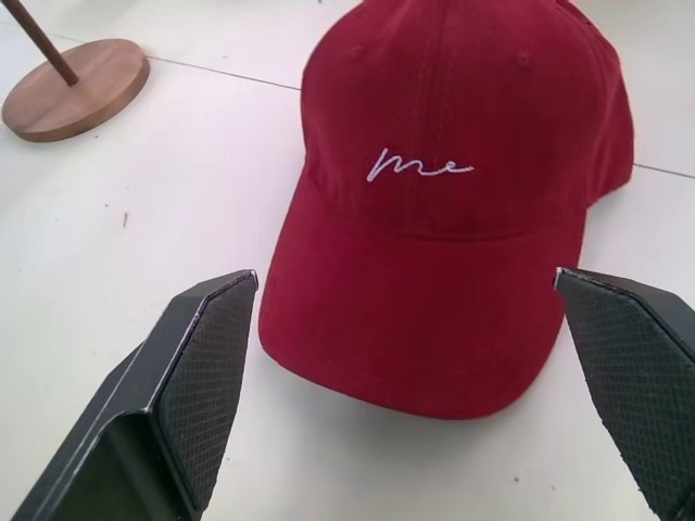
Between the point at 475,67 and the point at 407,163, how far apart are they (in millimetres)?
39

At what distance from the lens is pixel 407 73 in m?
0.15

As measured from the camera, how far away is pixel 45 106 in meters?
0.38

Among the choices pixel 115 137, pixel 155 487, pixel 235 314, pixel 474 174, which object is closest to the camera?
pixel 155 487

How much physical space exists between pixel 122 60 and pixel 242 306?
1.350 ft

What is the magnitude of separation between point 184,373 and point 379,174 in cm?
12.0

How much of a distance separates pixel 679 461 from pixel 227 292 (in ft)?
0.26

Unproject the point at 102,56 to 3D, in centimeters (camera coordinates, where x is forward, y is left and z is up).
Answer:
(41.0, 23.2, 19.7)

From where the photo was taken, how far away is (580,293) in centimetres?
9.2

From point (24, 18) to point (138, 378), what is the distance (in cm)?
43.7

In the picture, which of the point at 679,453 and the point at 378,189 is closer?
the point at 679,453

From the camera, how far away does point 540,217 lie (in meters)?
0.17

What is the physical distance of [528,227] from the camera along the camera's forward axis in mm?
169

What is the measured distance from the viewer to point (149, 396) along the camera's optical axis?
5.8 centimetres

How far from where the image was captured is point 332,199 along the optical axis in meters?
0.18

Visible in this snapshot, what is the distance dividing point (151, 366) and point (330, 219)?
0.425 ft

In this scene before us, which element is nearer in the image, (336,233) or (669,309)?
(669,309)

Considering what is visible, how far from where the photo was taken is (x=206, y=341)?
72 millimetres

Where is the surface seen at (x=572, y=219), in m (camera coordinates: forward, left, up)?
(0.184, -0.099, 0.018)

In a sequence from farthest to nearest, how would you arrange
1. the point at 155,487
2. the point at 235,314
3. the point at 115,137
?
the point at 115,137 → the point at 235,314 → the point at 155,487

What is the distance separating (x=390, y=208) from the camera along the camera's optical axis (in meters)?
0.17

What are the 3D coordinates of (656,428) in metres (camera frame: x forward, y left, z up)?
(0.068, -0.051, -0.027)
